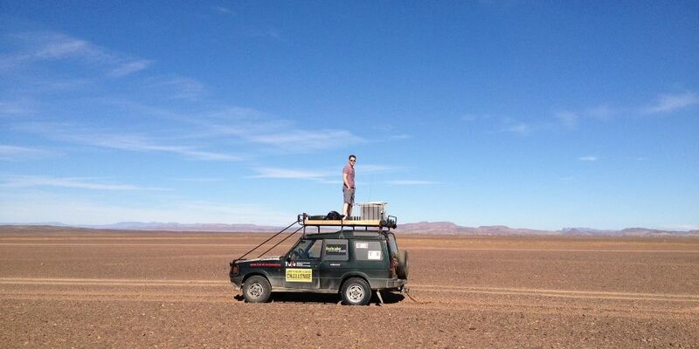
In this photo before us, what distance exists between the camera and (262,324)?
1151 centimetres

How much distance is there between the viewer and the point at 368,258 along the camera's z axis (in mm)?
14328

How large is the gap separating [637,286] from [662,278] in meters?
3.74

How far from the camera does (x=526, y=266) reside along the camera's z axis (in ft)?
95.3

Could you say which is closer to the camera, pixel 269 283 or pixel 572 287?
pixel 269 283

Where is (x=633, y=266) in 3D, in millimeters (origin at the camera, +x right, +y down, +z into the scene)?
(14325, 4643, 29344)

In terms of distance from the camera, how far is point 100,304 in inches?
544

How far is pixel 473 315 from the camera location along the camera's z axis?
12.8 metres

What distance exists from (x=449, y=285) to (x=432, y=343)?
32.7 ft

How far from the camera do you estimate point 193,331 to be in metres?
10.7

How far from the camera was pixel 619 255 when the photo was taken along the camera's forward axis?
39312 millimetres

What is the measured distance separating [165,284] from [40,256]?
1835 cm

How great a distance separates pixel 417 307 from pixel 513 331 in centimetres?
344

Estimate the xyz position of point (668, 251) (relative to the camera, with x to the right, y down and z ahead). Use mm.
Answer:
(24360, 5898, 44438)

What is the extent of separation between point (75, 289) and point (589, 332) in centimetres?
1460

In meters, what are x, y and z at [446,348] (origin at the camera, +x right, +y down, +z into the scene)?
(1.62, 2.89, 9.67)

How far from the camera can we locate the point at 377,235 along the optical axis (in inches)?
567

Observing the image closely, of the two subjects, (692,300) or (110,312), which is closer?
(110,312)

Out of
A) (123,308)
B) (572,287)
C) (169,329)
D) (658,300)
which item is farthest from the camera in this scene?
(572,287)

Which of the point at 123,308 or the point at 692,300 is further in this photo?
the point at 692,300

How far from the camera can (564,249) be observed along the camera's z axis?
47438mm

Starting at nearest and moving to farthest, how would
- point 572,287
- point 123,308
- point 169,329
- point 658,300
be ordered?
1. point 169,329
2. point 123,308
3. point 658,300
4. point 572,287

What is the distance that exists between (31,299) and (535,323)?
12.2 metres
